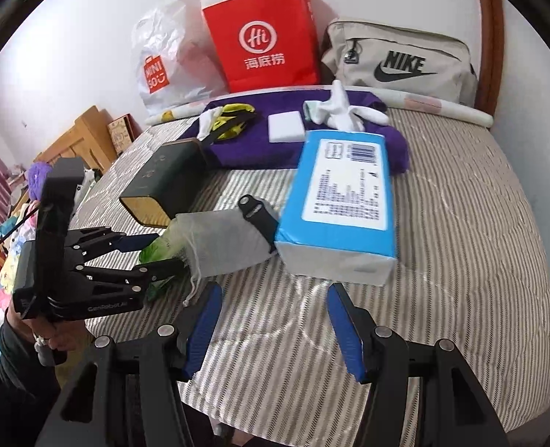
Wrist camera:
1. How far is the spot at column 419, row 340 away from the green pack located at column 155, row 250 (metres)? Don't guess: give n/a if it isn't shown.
0.270 meters
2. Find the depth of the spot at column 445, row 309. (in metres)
0.152 meters
